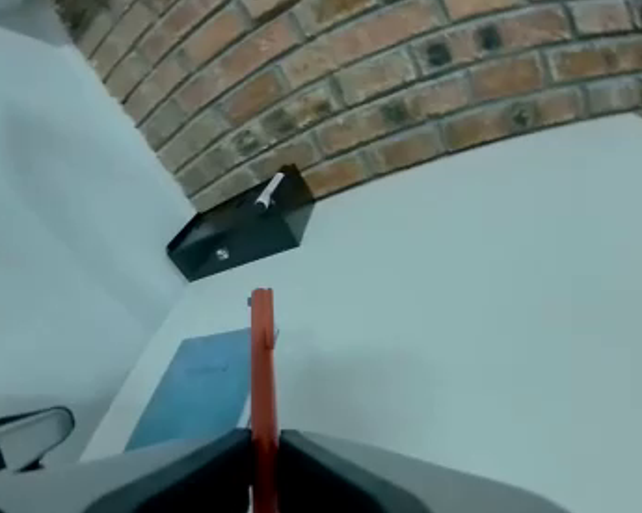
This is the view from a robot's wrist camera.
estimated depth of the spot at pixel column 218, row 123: 45.0 centimeters.
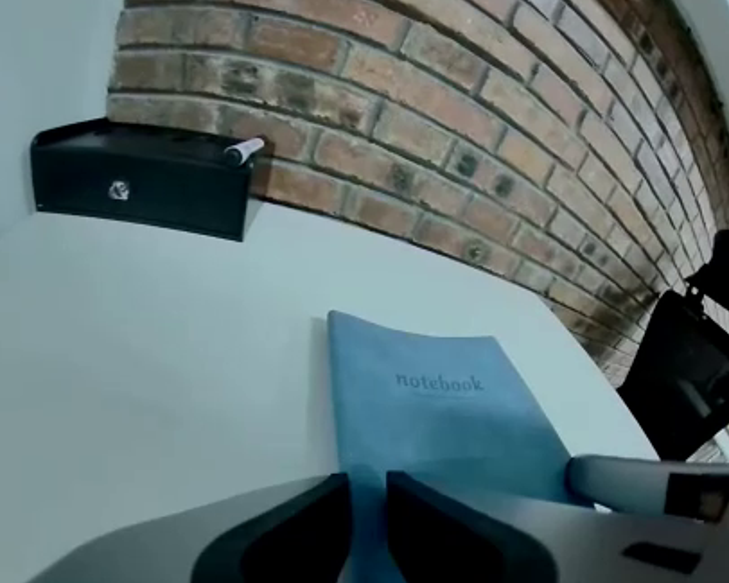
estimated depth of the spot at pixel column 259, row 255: 24.6 centimeters.
